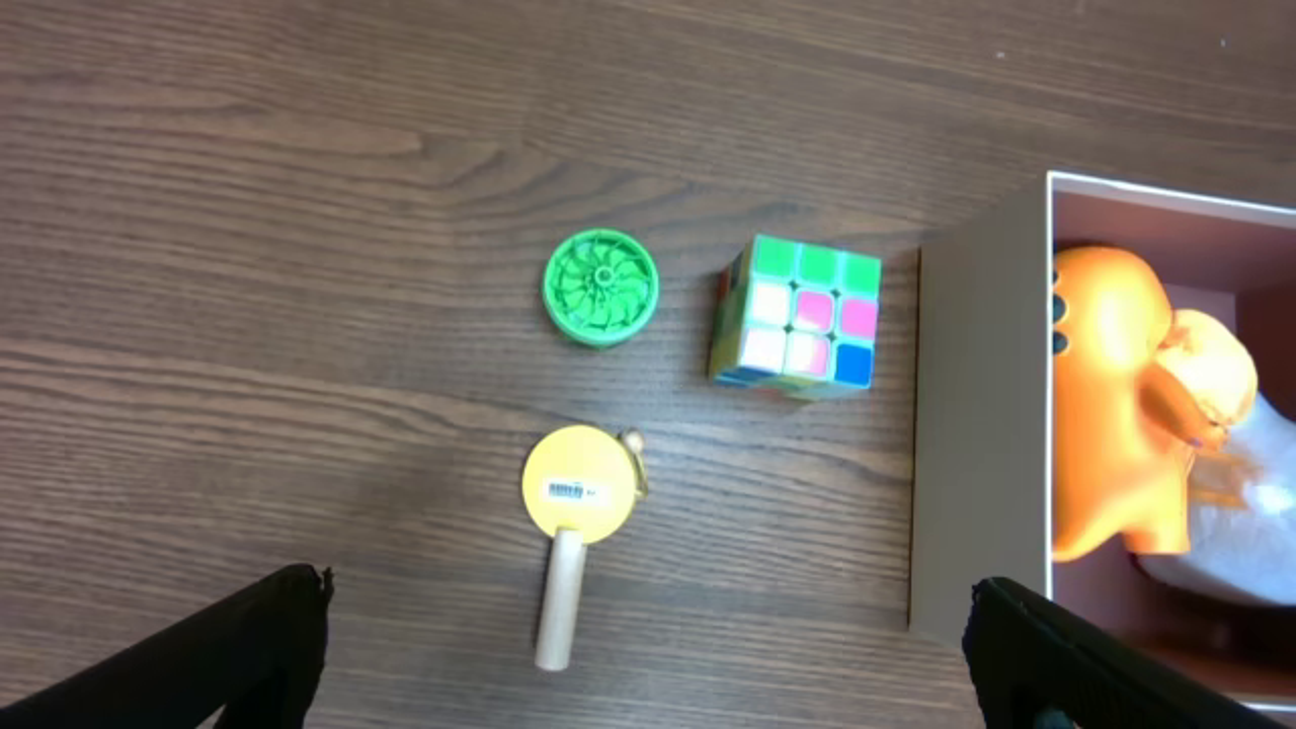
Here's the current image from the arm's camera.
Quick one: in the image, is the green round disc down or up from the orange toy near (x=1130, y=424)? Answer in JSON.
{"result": "up"}
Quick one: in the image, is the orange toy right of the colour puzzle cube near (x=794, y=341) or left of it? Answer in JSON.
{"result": "right"}
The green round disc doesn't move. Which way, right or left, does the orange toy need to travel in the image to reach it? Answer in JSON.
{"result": "left"}
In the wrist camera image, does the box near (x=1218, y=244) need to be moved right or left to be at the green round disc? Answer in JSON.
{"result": "left"}
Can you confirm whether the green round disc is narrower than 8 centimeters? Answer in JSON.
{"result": true}
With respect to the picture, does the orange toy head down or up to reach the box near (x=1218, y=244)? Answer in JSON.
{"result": "up"}
